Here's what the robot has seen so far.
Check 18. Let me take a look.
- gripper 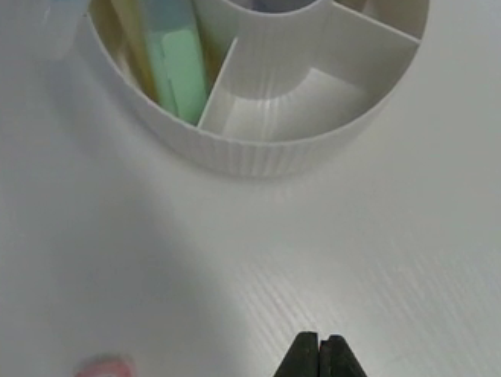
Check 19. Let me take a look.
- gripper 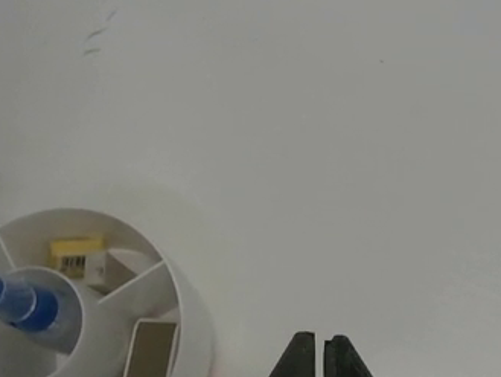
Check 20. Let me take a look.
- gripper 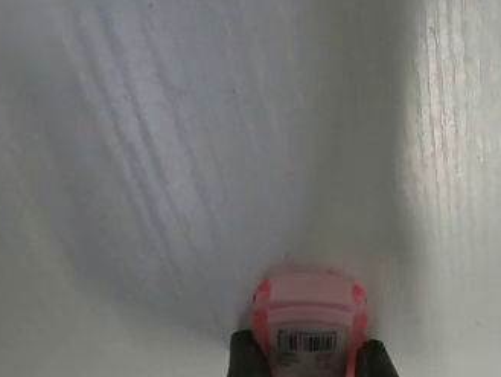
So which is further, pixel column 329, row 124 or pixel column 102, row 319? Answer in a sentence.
That's pixel column 102, row 319.
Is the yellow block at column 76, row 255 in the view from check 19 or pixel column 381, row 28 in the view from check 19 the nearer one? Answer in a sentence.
The yellow block at column 76, row 255 in the view from check 19 is nearer.
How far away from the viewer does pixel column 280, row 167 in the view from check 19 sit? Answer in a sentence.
I'd estimate 450 millimeters.
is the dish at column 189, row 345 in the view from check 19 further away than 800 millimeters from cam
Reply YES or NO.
NO
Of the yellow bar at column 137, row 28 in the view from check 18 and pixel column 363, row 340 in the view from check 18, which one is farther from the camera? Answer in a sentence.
Pixel column 363, row 340 in the view from check 18 is further away.
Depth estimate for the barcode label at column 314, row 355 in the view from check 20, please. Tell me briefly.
Approximately 130 millimeters.
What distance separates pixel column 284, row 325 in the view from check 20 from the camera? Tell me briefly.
Estimated at 128 millimeters.
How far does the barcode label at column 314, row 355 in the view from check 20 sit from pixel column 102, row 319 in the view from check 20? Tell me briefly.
Just about 52 millimeters.
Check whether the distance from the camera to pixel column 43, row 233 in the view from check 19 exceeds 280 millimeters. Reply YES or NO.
YES
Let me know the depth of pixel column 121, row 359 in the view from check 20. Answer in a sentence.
Its depth is about 151 millimeters.
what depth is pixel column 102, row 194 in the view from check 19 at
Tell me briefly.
Depth: 467 millimeters.
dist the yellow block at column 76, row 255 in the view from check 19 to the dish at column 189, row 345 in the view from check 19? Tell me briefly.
Roughly 101 millimeters.
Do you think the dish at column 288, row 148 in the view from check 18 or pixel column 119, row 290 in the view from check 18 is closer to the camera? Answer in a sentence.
The closer one is the dish at column 288, row 148 in the view from check 18.
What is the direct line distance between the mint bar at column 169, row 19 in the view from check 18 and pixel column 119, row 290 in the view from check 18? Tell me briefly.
About 149 millimeters apart.
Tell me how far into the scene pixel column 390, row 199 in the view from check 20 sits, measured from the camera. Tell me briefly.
Looks like 123 millimeters.
